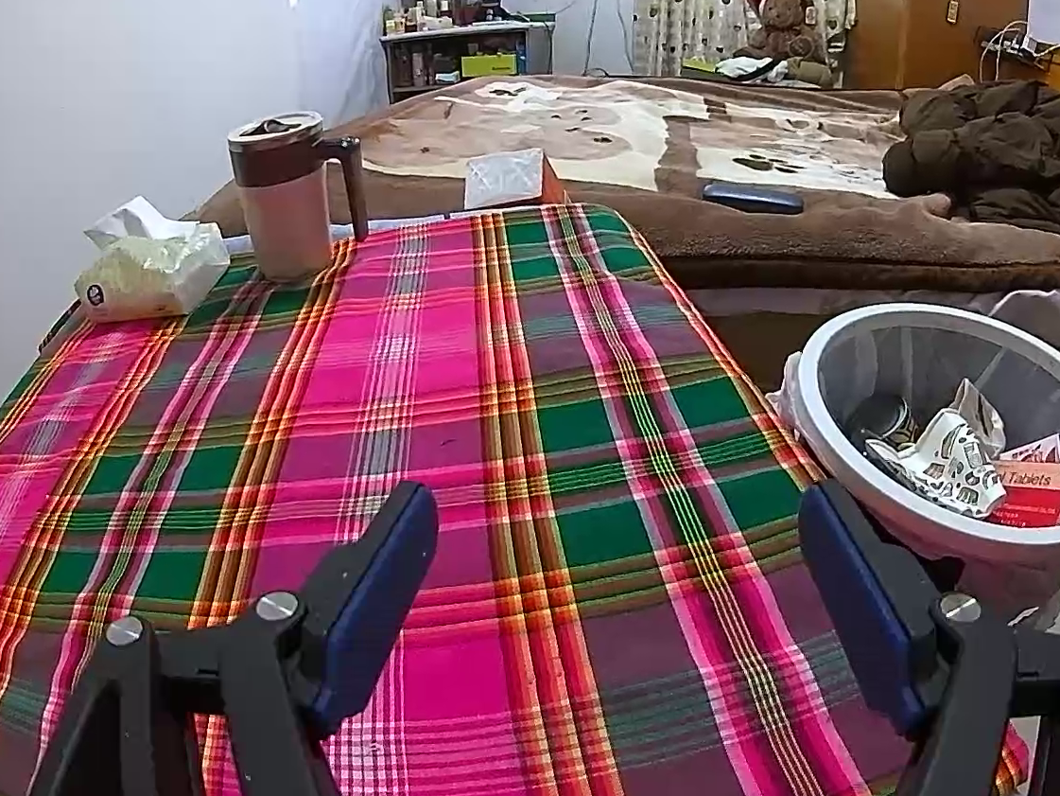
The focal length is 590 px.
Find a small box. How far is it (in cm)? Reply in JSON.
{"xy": [507, 180], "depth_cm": 59.6}
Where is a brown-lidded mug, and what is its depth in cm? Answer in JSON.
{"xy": [285, 203], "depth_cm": 41.3}
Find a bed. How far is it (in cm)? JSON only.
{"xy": [814, 175], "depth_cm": 97.0}
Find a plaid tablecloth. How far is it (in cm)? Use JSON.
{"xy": [455, 440], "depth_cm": 29.0}
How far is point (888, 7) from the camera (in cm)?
179.7
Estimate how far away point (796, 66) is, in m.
2.283
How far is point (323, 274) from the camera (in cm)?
45.1
